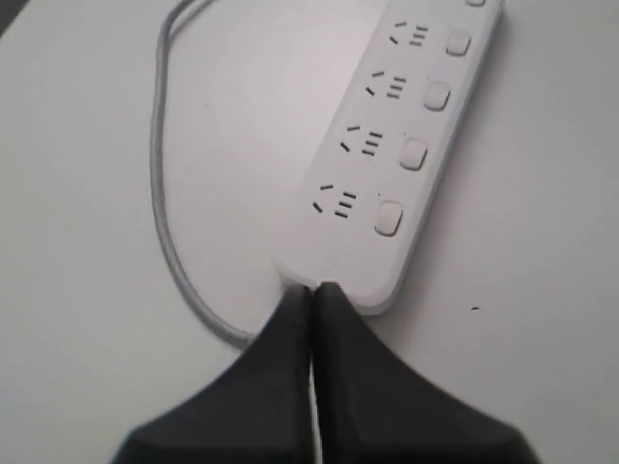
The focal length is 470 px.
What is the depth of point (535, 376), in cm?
24.3
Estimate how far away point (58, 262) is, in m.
0.32
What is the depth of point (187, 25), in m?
0.39
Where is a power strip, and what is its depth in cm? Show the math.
Pixel: (364, 198)
Opposite edges: (334, 120), (444, 161)
Size in pixels = sqrt((444 - 334)^2 + (161 - 120)^2) = 117 px
Physical size: about 6.9 cm
Depth = focal length * physical size / size in pixels = 470 * 6.9 / 117 = 27.7 cm
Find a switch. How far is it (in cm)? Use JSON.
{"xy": [390, 215], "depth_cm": 25.4}
